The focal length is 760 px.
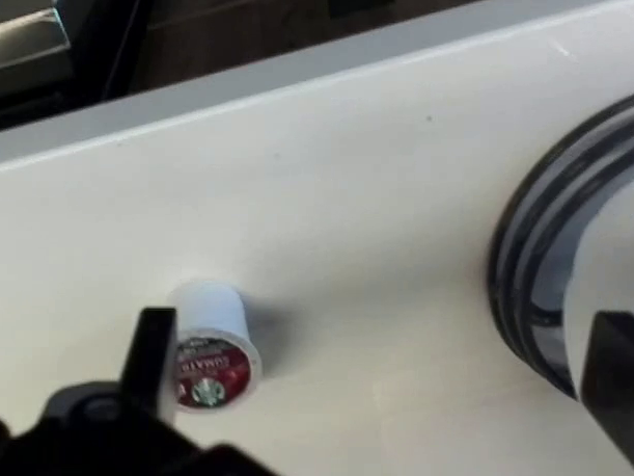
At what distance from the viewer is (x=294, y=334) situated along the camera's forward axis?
360 millimetres

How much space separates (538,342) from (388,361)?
71mm

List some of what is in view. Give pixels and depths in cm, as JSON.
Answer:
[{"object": "coffee pod", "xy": [212, 348], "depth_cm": 30.2}]

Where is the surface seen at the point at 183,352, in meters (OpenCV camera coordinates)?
(-0.054, 0.046, 0.301)

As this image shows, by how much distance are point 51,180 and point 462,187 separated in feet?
0.564

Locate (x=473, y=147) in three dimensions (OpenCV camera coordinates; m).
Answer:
(0.063, -0.037, 0.321)

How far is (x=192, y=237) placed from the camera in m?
0.327

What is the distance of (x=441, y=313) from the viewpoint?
1.194 feet

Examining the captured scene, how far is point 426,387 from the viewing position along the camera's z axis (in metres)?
0.388

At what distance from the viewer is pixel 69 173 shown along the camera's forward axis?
30.5cm

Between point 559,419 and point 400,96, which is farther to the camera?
point 559,419

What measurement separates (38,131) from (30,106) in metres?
0.032

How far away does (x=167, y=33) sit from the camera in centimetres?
44.4

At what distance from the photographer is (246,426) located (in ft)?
1.277

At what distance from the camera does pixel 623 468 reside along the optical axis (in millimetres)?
444

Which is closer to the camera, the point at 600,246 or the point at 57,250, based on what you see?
the point at 600,246

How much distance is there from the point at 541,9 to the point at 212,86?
0.131 meters
